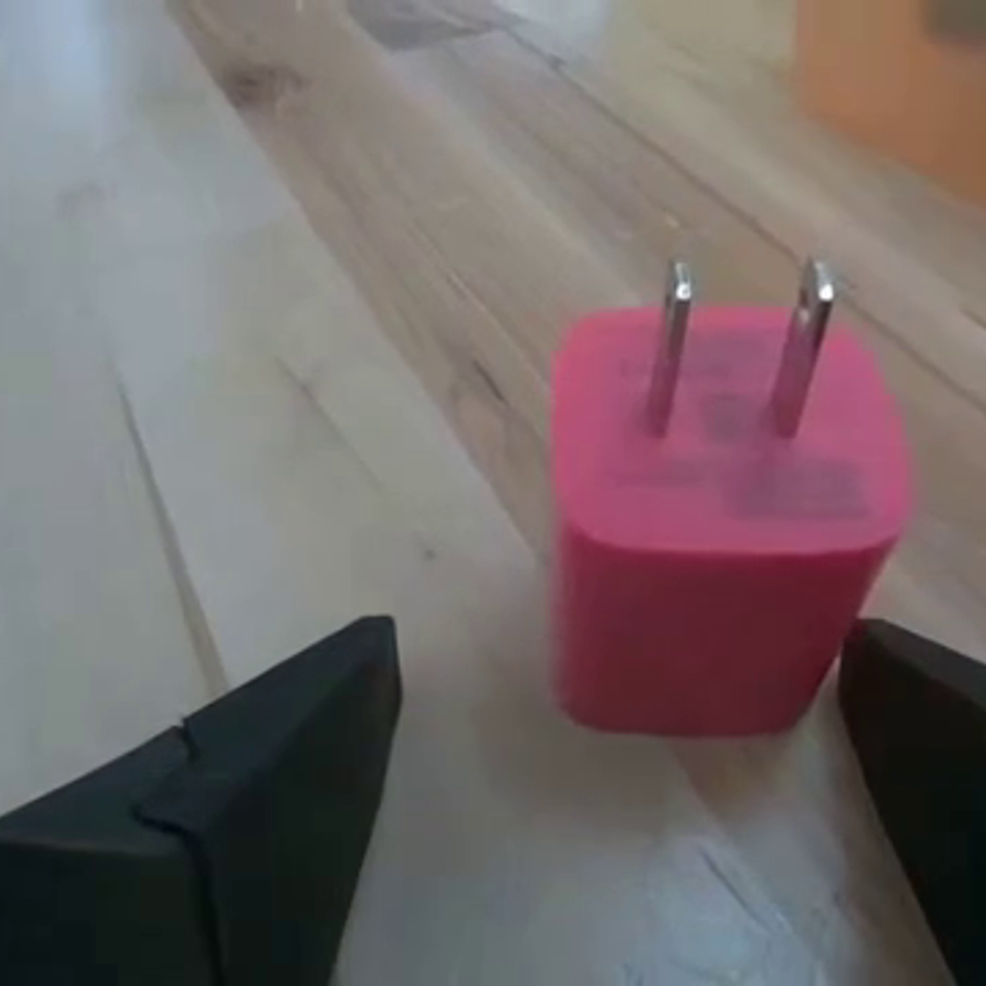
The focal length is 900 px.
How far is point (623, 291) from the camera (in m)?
0.17
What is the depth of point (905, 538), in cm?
12.9
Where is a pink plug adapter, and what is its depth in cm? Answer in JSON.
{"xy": [724, 516], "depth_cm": 7.9}
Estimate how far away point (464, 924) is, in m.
0.10
